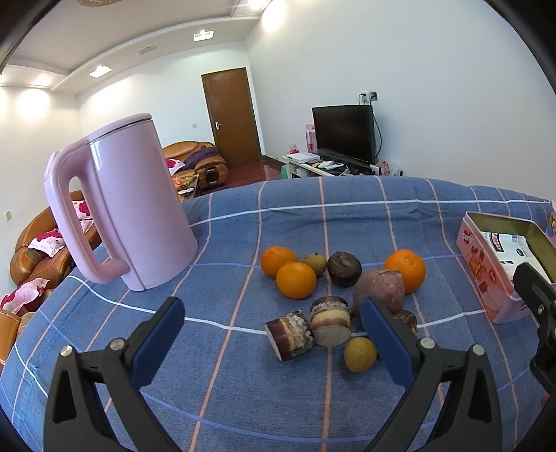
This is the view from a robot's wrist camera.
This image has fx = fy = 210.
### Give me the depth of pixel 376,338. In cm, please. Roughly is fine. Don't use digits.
Eight centimetres.

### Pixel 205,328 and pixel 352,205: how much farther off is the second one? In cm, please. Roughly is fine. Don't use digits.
Eight centimetres.

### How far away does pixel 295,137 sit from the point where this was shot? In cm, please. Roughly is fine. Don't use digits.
Two hundred sixty-two centimetres.

